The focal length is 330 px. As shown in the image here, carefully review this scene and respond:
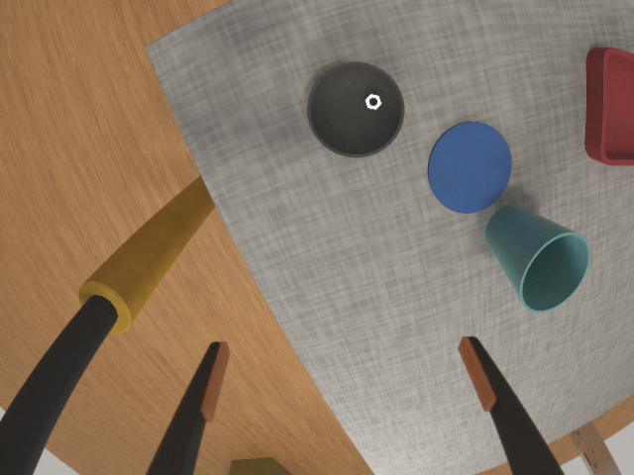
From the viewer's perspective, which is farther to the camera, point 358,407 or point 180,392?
point 180,392

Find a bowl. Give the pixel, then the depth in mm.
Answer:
(350, 111), 287 mm

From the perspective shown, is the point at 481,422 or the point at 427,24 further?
the point at 481,422

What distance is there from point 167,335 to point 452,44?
157.1cm

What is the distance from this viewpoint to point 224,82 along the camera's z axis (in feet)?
0.909

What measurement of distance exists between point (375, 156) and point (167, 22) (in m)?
0.988

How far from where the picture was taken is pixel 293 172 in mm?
317

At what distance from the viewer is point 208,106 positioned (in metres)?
0.287

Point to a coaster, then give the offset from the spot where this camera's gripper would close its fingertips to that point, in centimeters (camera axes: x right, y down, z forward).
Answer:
[470, 167], offset (14.9, -11.0, 20.4)

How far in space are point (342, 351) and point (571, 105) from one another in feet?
1.411

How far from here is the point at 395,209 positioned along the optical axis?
0.334m

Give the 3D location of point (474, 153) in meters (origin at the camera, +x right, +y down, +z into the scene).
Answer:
(0.162, -0.086, 0.303)

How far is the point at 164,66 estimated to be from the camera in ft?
0.875

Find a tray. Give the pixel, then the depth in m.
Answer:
(617, 106), 0.266 m

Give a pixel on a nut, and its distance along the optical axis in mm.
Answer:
(377, 101), 275 mm

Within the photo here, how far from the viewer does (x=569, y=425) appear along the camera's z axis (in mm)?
600

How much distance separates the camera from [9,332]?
1.497 m

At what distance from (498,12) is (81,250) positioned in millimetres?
1601

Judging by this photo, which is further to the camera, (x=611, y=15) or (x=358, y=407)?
(x=358, y=407)

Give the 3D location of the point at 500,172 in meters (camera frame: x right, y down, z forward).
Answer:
(0.199, -0.070, 0.311)

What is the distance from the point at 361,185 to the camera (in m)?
0.323

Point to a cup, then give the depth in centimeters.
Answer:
[550, 268], 29.7 centimeters
